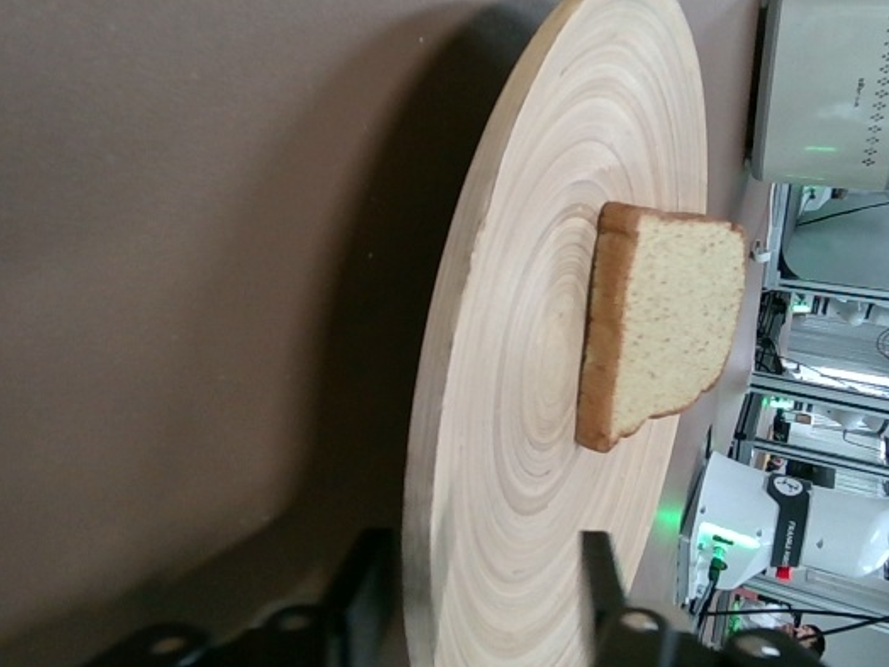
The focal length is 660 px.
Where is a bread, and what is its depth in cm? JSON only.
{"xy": [667, 270], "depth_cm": 31.4}
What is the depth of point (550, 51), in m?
0.168
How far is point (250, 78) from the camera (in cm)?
12.8
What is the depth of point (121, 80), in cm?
10.5
